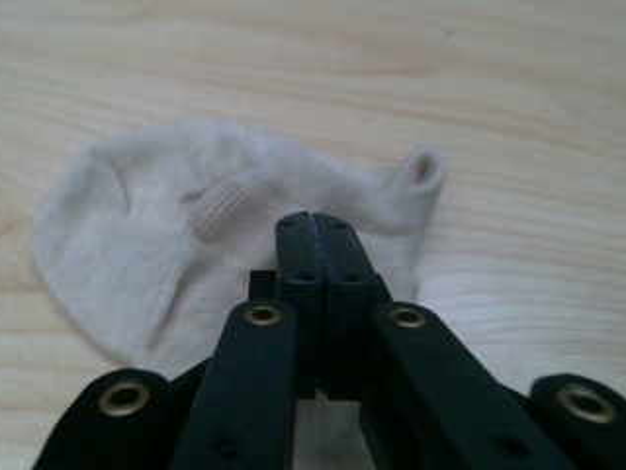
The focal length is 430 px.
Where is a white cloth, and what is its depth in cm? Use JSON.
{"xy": [167, 200], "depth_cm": 11.1}
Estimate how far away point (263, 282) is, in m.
0.086
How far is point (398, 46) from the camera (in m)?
0.166
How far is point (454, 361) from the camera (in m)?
0.061
